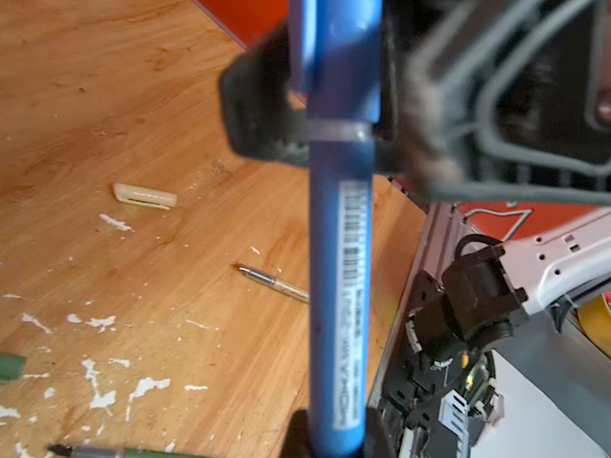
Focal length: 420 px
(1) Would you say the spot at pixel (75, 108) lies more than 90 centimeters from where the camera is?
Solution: nope
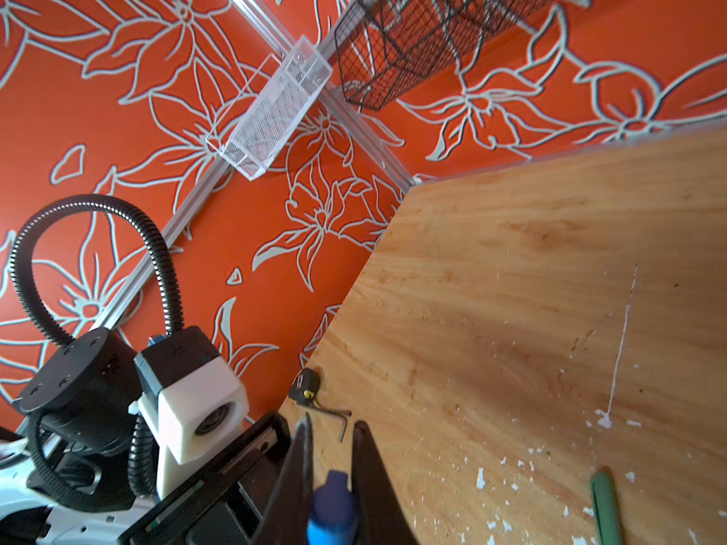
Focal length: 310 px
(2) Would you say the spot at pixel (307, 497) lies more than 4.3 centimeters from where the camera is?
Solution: yep
